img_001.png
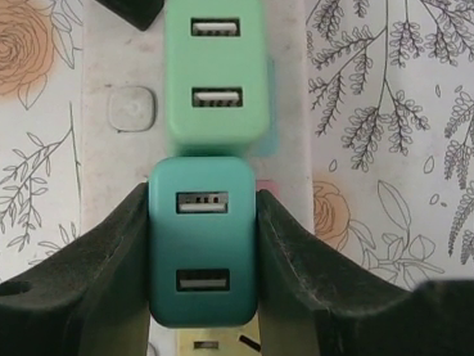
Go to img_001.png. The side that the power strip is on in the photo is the left.
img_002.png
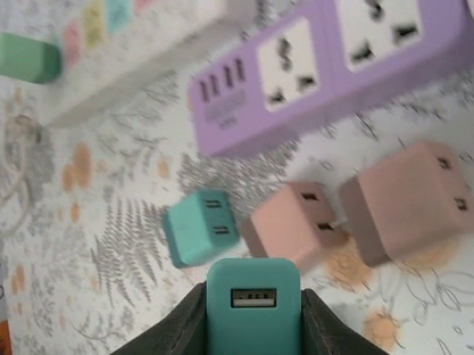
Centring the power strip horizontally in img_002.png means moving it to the left.
